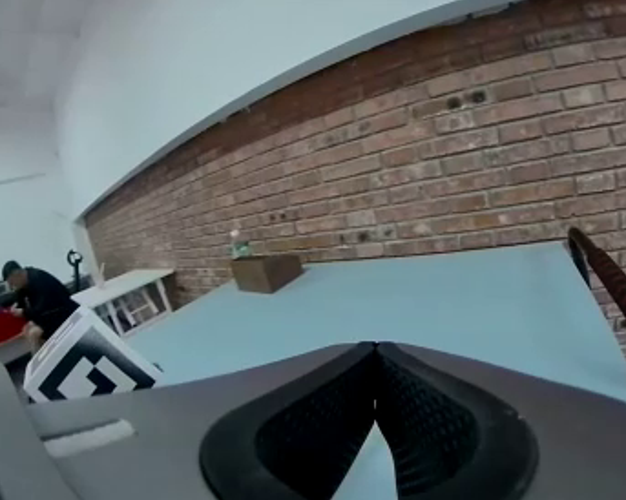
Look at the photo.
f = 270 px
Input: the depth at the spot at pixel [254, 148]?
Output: 1060 millimeters
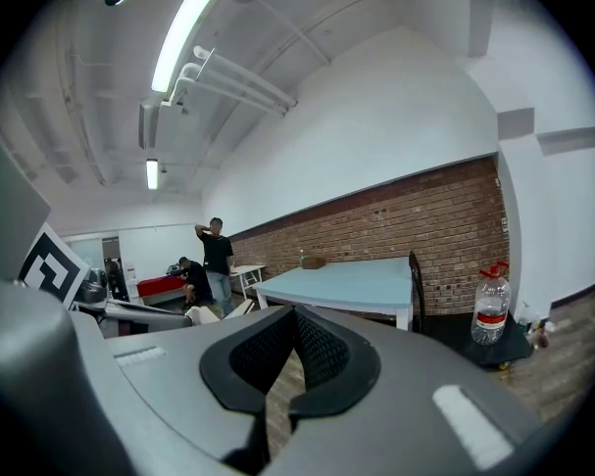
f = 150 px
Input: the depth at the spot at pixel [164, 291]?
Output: 2486 millimeters
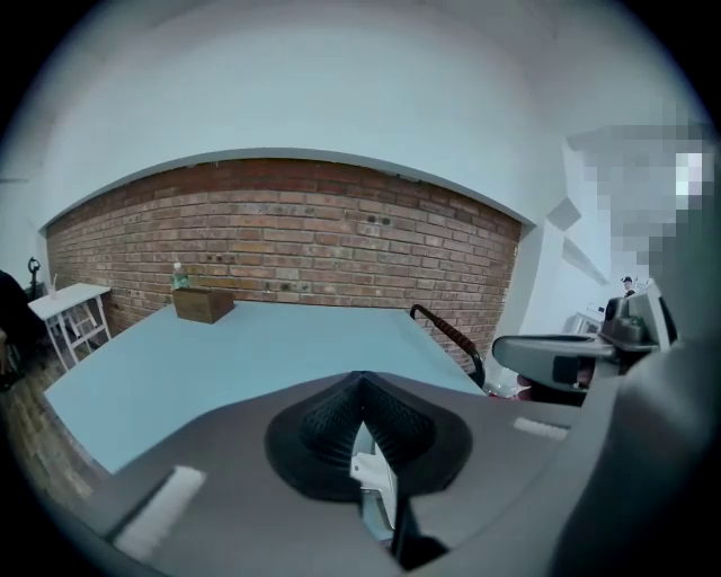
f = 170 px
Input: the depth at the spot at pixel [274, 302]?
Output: 758 millimeters
